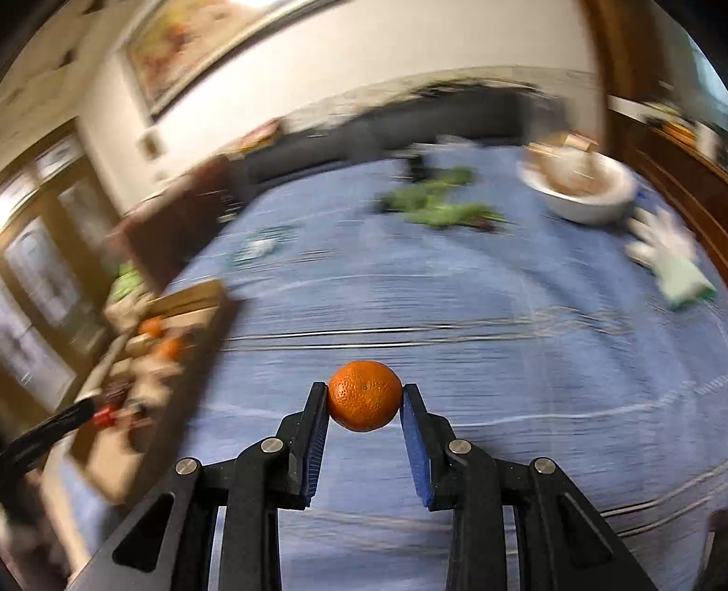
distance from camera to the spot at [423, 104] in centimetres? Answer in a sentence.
Measured from the camera, the spot at [423, 104] is 110 cm away.
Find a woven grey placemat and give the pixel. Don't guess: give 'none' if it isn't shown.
none
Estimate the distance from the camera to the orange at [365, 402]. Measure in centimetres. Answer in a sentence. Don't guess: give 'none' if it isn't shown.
The range from the camera to the orange at [365, 402] is 10 cm.
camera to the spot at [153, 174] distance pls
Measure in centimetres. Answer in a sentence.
The camera's distance to the spot at [153, 174] comes out to 208 cm.
